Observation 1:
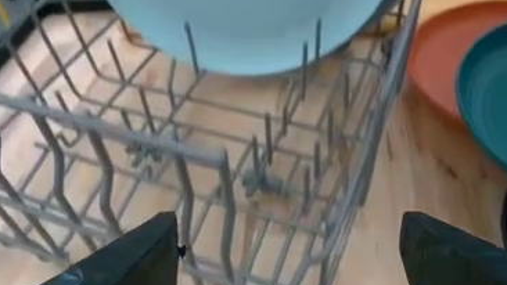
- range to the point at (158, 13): 419 millimetres.
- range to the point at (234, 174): 383 millimetres.
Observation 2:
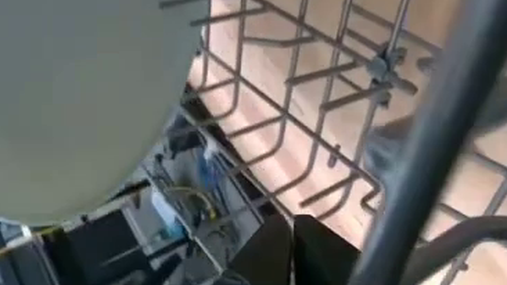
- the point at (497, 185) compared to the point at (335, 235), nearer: The point at (335, 235).
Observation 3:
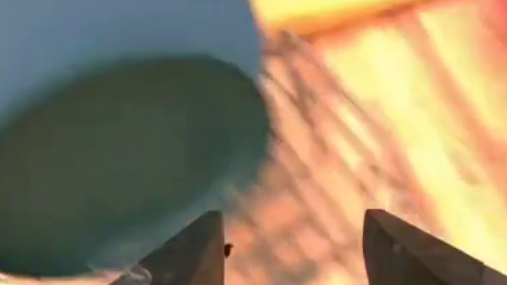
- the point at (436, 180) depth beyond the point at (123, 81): 81 millimetres.
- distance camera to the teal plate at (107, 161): 279 millimetres.
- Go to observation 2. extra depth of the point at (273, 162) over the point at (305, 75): 88 millimetres.
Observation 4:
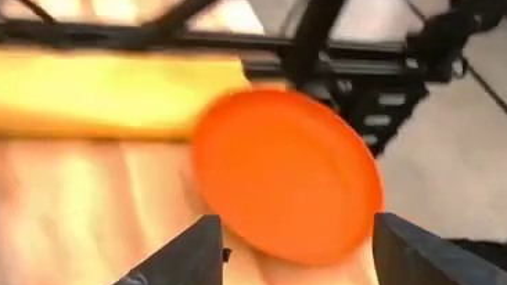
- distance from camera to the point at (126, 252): 350 millimetres.
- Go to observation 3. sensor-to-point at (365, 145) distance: 373 millimetres.
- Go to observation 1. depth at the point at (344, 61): 468 millimetres.
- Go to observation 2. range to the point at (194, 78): 472 millimetres.
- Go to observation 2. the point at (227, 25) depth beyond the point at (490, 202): 150 millimetres.
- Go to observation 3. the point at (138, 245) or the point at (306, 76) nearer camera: The point at (138, 245).
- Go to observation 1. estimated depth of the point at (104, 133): 170 millimetres.
